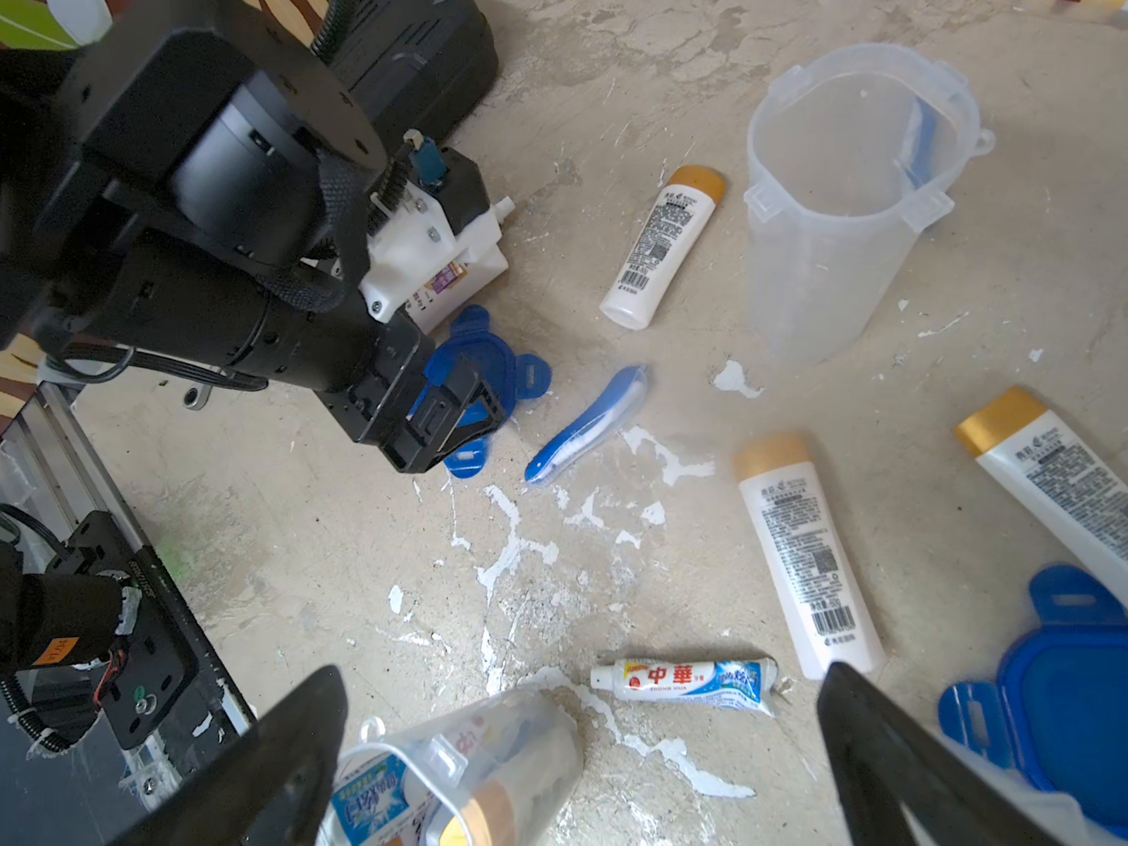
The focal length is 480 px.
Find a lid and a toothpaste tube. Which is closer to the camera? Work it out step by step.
Lid: pixel (1105, 718), depth ≈ 21.6 cm
Toothpaste tube: pixel (730, 685), depth ≈ 25.5 cm
Comparison: 21.6 < 25.5
Closer to the camera: lid
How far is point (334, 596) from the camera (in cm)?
35.3
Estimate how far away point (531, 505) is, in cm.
32.9
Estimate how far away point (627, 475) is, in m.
0.317
